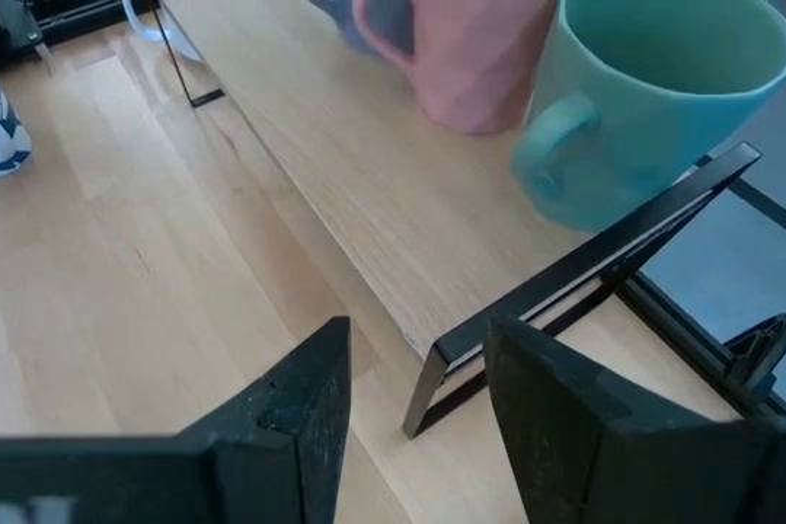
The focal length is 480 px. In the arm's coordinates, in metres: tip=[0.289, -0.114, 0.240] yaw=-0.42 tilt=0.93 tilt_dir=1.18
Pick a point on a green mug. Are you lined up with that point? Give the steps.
Green mug: pixel (663, 70)
Where the gripper would land, going straight down: (395, 491)
Offset right in the picture ≈ 0.125 m
Offset up in the picture ≈ 0.150 m
Picture right, in the arm's axes = (cos(yaw), sin(yaw)) = (cos(-0.42), sin(-0.42)) = (0.913, -0.408)
Picture up, in the arm's axes = (-sin(yaw), cos(yaw)) = (0.408, 0.913)
Move = offset right × picture right + offset up × picture up = 0.125 × (0.913, -0.408) + 0.150 × (0.408, 0.913) = (0.175, 0.086) m
Goal = tip + move = (0.289, -0.114) + (0.175, 0.086) = (0.464, -0.028) m
Distance to move = √(0.175² + 0.086²) = 0.195 m
Lined up (within 0.02 m)? 0.195 ≥ 0.02, so no
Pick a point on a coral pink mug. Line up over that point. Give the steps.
Coral pink mug: pixel (472, 64)
Where the gripper would land, going straight down: (395, 491)
Offset right in the picture ≈ 0.041 m
Offset up in the picture ≈ 0.171 m
Picture right, in the arm's axes = (cos(yaw), sin(yaw)) = (cos(-0.42), sin(-0.42)) = (0.913, -0.408)
Picture up, in the arm's axes = (-sin(yaw), cos(yaw)) = (0.408, 0.913)
Move = offset right × picture right + offset up × picture up = 0.041 × (0.913, -0.408) + 0.171 × (0.408, 0.913) = (0.107, 0.139) m
Goal = tip + move = (0.289, -0.114) + (0.107, 0.139) = (0.396, 0.025) m
Distance to move = √(0.107² + 0.139²) = 0.175 m
Lined up already (within 0.02 m)? 0.175 ≥ 0.02, so no
